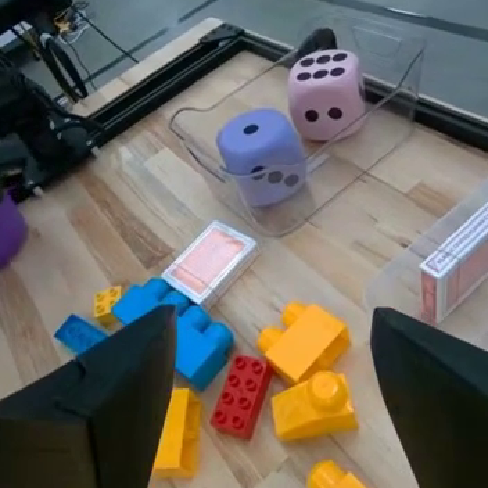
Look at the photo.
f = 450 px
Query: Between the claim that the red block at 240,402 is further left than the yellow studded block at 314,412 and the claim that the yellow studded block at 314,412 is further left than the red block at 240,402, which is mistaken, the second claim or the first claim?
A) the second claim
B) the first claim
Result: A) the second claim
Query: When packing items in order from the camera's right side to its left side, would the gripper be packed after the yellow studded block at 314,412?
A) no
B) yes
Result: B) yes
